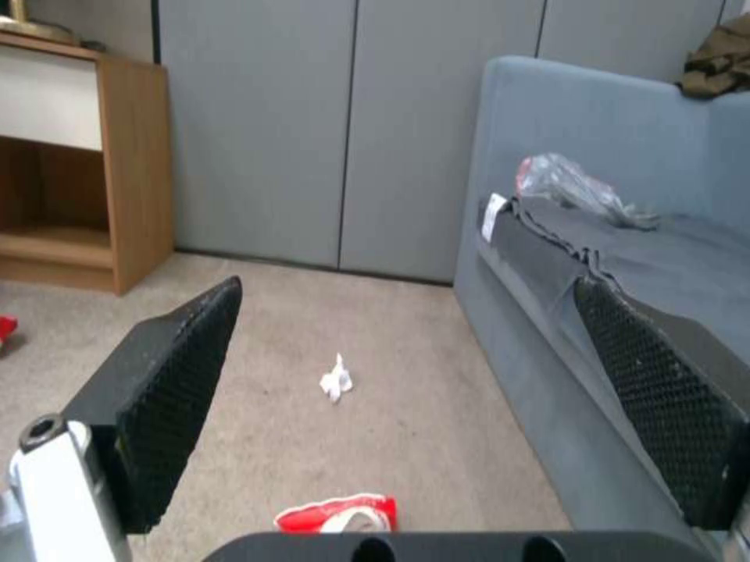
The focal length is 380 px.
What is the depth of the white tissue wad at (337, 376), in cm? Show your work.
Actual size ≈ 6.3 cm
Edges: (323, 390), (346, 369)
Size in the image = sqrt((346 - 323)^2 + (390 - 369)^2) = 31 px
Depth = focal length * actual size / size in the image = 380 * 6.3 / 31 = 77.2 cm
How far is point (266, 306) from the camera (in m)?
1.059
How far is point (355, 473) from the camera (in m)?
0.616
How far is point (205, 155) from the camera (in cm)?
125.1
